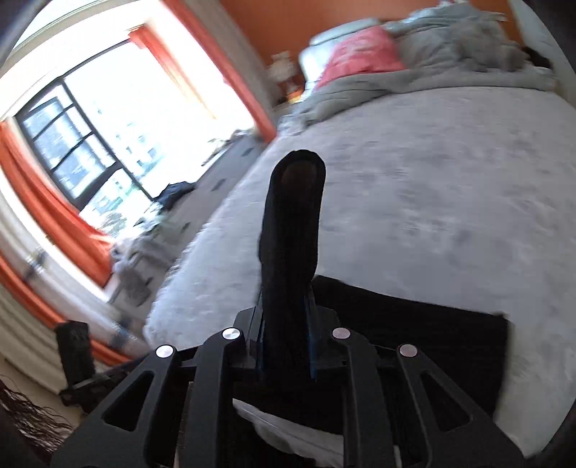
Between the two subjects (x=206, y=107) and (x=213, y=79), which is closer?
(x=213, y=79)

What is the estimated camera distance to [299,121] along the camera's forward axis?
3.271 ft

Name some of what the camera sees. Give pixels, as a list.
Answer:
- pants (293, 230)

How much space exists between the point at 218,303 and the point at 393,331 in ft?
1.214

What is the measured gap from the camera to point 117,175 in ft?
5.275

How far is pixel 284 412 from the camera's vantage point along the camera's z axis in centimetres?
21.0

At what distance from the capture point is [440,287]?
259mm

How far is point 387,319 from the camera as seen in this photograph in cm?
25.8

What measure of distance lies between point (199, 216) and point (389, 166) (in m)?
1.421

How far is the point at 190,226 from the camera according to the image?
151.5 centimetres

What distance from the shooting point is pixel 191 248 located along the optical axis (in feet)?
2.398

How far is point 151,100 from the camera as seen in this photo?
1.682m

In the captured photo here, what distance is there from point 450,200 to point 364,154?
309mm

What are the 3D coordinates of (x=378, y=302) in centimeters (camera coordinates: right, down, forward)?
(13.2, 10.0, 28.9)

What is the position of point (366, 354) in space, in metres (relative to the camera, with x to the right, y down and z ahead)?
(0.028, 0.042, 0.064)

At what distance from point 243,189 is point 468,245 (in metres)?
0.737

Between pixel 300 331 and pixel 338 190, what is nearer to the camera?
pixel 300 331

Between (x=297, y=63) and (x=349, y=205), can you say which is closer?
(x=349, y=205)
